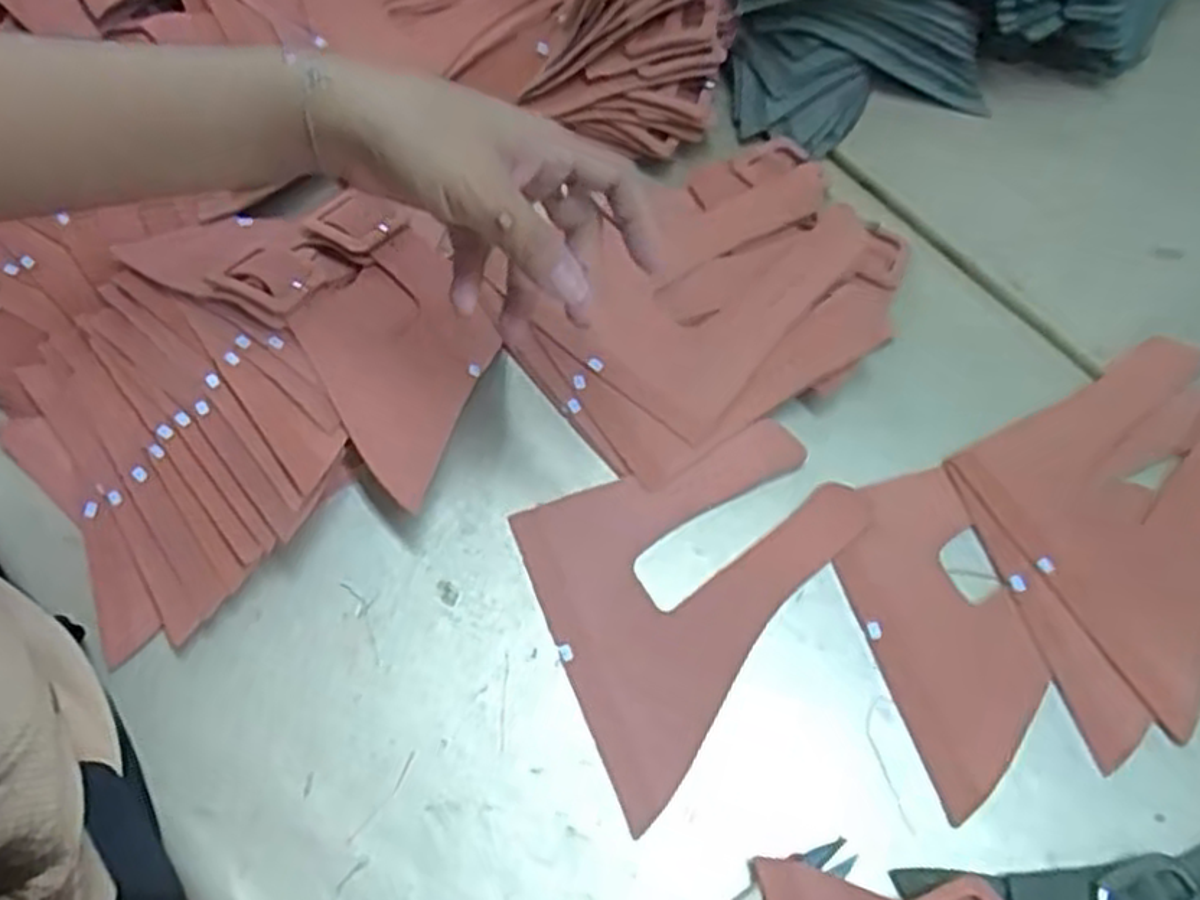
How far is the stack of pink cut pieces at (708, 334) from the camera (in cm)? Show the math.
Edges: (578, 433), (856, 212)
Physical size: about 19.4 cm
Size in pixels = sqrt((856 - 578)^2 + (433 - 212)^2) = 355 px
Focal length: about 960 px
Distance from the camera = focal length * physical size / size in pixels = 960 * 19.4 / 355 = 52.5 cm
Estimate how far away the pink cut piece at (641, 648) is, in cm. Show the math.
Edges: (516, 512), (641, 834)
Physical size: about 17.2 cm
Size in pixels = sqrt((641 - 516)^2 + (834 - 512)^2) = 345 px
Distance from the camera = focal length * physical size / size in pixels = 960 * 17.2 / 345 = 47.9 cm
